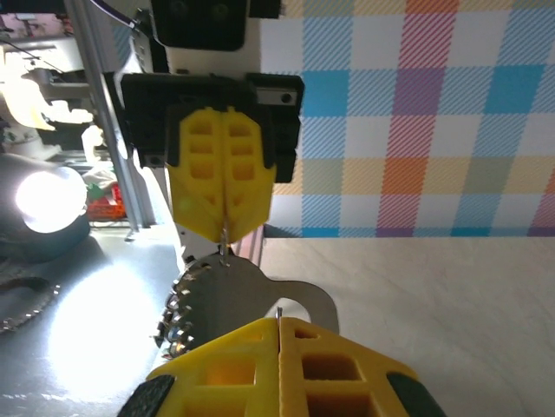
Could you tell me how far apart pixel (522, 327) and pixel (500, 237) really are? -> 26.0 cm.
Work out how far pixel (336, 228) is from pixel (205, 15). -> 69.3 cm.
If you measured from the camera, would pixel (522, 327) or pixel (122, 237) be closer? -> Pixel (522, 327).
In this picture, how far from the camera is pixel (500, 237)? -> 72.6 cm.
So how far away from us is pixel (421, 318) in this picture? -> 54.6 cm.
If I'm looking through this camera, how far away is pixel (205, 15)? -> 14.9 cm.
